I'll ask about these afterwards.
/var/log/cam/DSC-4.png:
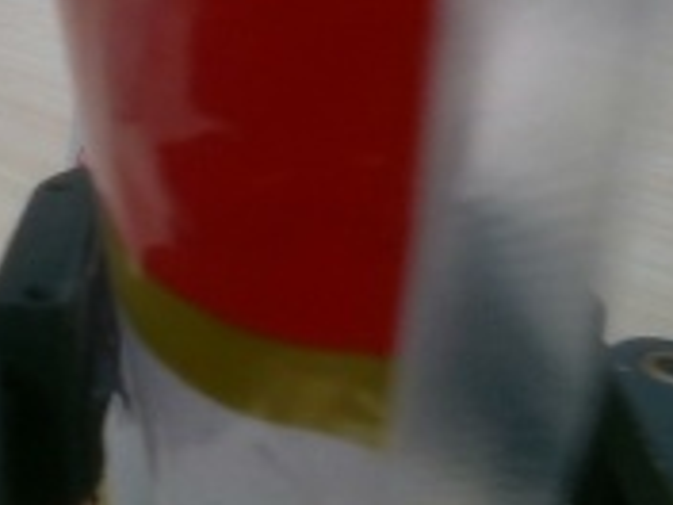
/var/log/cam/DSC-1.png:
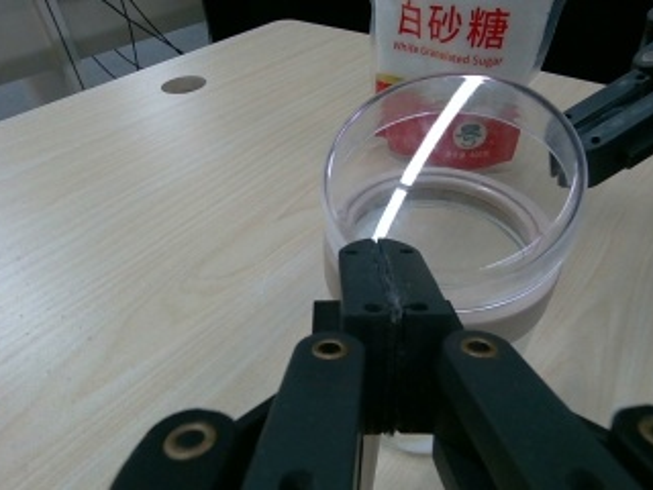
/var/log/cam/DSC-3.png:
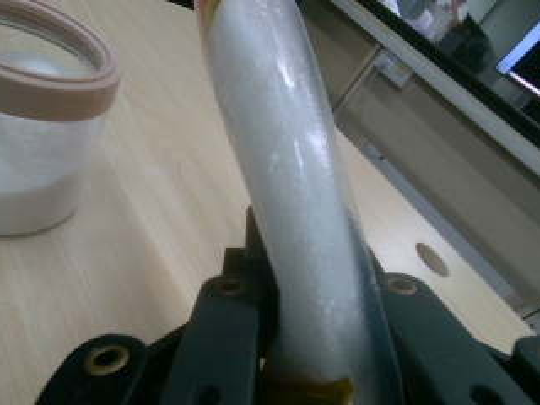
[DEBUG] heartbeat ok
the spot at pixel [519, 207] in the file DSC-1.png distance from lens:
15.5 centimeters
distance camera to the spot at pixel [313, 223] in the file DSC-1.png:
30.5 centimeters
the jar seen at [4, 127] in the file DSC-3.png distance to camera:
13.9 centimeters
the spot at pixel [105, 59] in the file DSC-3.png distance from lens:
16.7 centimeters
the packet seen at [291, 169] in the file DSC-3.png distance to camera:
7.2 centimeters
